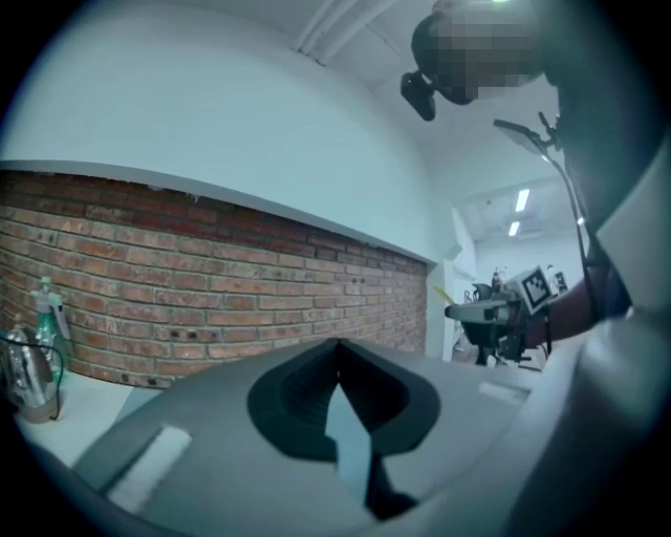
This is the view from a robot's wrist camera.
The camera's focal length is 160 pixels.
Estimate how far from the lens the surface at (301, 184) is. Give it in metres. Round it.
Approx. 0.53 metres
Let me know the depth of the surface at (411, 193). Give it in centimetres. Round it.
Approx. 119 centimetres
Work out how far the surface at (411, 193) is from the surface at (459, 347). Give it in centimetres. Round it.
Approx. 266 centimetres
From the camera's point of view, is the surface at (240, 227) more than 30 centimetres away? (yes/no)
Yes
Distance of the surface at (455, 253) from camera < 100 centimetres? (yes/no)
No
